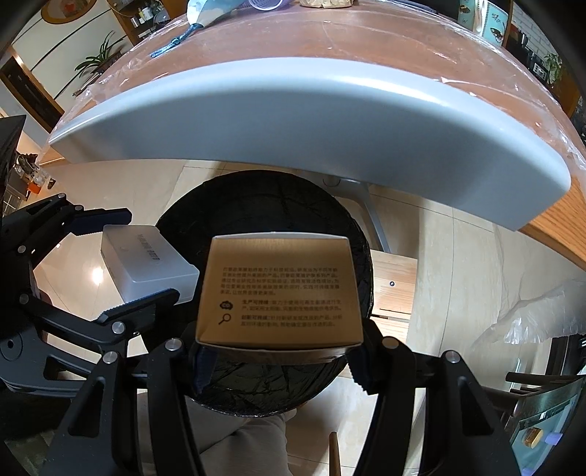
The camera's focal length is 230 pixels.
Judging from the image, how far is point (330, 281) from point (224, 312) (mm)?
~40 mm
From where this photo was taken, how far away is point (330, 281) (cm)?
~8.1 cm
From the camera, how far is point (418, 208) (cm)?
~86.7 cm
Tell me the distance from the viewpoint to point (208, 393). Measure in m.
~0.169 m
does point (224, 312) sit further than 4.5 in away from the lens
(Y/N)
N
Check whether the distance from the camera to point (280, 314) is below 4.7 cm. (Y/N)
N
